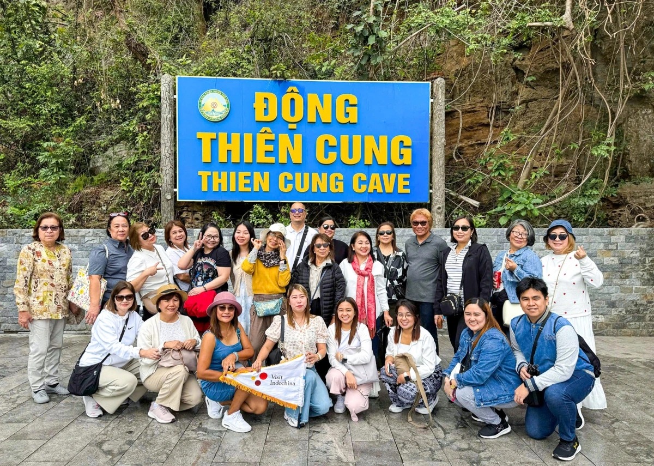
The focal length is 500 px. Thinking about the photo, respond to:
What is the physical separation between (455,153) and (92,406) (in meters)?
6.96

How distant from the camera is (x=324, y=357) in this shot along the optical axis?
4.43 meters

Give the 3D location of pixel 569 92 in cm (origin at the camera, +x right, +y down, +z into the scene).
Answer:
(427, -246, 882)

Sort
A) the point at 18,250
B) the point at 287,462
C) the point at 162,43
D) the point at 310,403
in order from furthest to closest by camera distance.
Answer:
the point at 162,43 → the point at 18,250 → the point at 310,403 → the point at 287,462

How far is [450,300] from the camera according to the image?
14.6ft

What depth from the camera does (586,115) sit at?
29.8 feet

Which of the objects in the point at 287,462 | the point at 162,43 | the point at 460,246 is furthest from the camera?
the point at 162,43

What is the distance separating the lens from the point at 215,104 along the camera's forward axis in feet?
24.0

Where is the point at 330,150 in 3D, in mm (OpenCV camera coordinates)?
(52, -1226, 7422)

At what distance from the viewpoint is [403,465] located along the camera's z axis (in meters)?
3.24

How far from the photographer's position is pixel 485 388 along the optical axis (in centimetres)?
370

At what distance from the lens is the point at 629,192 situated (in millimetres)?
8773

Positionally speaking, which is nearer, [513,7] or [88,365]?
[88,365]

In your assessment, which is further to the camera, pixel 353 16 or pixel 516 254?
pixel 353 16

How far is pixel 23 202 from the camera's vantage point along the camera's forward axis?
331 inches

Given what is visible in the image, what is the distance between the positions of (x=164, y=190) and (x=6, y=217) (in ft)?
9.31

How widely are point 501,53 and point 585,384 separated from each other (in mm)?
6956

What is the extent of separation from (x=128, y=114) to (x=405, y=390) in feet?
23.1

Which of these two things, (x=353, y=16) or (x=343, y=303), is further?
(x=353, y=16)

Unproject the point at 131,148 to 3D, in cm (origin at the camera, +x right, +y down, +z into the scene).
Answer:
(-329, -142, 842)

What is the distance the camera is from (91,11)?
9.29 meters

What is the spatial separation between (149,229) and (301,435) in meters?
2.37

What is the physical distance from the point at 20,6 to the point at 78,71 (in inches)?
54.2
